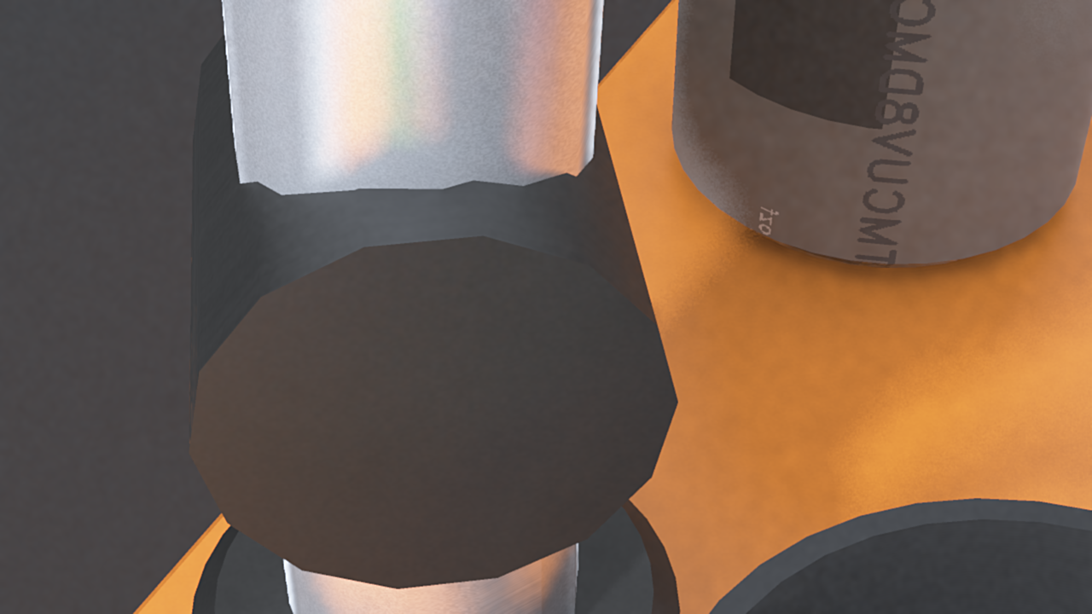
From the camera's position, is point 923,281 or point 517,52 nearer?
point 517,52

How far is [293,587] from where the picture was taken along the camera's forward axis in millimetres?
255

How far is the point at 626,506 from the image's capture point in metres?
0.280

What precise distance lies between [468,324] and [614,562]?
0.085 meters

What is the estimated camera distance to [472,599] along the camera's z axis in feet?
0.780

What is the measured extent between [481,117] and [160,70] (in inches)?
15.67

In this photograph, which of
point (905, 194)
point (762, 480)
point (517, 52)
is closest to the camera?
point (517, 52)

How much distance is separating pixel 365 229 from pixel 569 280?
22 millimetres

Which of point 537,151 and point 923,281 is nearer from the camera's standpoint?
point 537,151

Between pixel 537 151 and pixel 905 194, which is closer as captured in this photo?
pixel 537 151

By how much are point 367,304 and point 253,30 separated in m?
0.030

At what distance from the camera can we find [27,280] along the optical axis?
0.540 meters

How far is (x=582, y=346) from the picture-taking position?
7.84 inches

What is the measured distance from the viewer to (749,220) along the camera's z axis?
374 millimetres

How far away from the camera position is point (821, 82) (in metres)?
0.343

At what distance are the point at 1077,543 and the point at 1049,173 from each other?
0.610 feet

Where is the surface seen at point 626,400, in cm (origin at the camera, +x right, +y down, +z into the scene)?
(0.9, 1.0, 20.5)

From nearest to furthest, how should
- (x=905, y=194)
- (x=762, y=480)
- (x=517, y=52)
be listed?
(x=517, y=52), (x=762, y=480), (x=905, y=194)

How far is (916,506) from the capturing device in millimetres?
193

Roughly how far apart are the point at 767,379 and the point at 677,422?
2.1 centimetres

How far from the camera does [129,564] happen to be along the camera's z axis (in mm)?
642

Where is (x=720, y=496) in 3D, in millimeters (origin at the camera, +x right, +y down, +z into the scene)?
(31, 34, 327)

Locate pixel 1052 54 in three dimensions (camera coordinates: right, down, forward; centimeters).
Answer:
(9.4, -4.7, 34.2)
